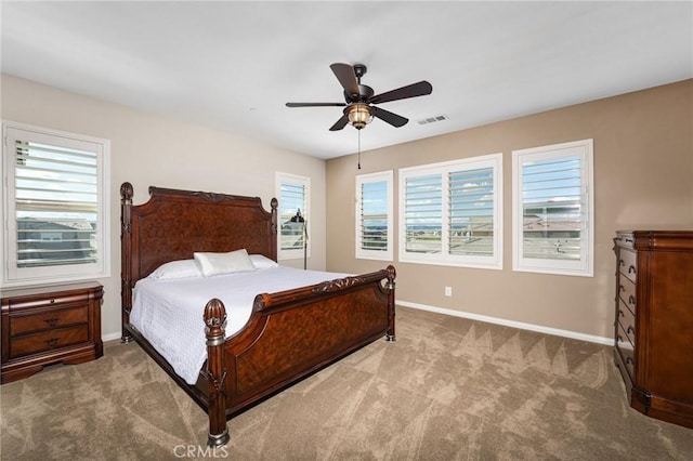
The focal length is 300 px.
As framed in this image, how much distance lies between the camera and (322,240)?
5.76 metres

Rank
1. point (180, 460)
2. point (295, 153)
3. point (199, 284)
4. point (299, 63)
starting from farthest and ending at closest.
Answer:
1. point (295, 153)
2. point (199, 284)
3. point (299, 63)
4. point (180, 460)

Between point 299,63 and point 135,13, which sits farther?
point 299,63

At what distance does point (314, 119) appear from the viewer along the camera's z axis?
146 inches

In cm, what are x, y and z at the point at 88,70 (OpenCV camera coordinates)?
(-228, -141, 262)

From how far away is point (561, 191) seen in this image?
135 inches

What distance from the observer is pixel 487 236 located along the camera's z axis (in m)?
3.96

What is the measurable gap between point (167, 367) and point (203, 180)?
2489 millimetres

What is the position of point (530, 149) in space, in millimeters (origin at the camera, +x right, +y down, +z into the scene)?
(2232, -981, 3617)

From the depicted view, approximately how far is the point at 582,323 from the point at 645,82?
2.49 metres

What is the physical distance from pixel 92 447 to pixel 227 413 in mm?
734

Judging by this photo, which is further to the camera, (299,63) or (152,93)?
(152,93)

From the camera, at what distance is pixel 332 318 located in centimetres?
260

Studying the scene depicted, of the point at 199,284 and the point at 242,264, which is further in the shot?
the point at 242,264

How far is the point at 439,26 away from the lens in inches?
80.9

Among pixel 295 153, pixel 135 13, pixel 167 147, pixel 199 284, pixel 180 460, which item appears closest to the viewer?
pixel 180 460

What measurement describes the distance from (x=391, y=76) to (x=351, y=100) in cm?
60

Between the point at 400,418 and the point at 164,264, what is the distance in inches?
119

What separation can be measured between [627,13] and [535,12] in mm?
597

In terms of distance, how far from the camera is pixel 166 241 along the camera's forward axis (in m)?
3.57

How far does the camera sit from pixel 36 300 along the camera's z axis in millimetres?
2502

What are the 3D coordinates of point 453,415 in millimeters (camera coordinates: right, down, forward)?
(720, 1246, 2008)

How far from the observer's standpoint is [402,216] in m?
4.79
